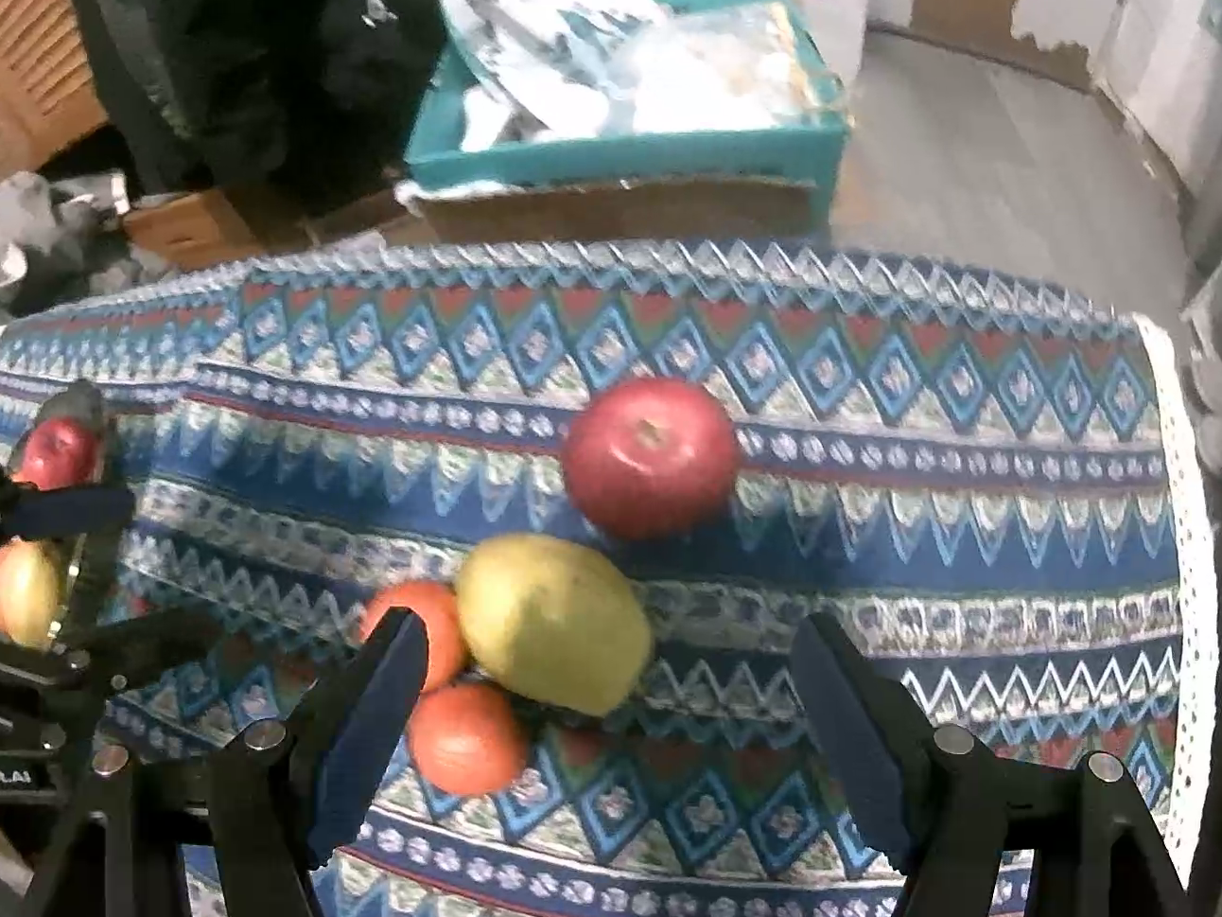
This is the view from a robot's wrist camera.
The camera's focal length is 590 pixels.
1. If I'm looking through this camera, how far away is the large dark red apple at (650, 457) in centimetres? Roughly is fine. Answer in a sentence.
The camera sees the large dark red apple at (650, 457) at a depth of 21 cm.
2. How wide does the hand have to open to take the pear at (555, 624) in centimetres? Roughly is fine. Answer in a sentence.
For the pear at (555, 624), the width is 7 cm.
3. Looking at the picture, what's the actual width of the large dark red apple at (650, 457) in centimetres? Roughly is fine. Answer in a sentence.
From the image, the width of the large dark red apple at (650, 457) is estimated at 7 cm.
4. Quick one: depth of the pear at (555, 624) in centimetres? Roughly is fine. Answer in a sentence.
Measured from the camera, the pear at (555, 624) is 19 cm away.
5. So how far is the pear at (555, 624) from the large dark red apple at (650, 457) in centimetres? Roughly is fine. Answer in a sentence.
The direct distance between the pear at (555, 624) and the large dark red apple at (650, 457) works out to 7 cm.
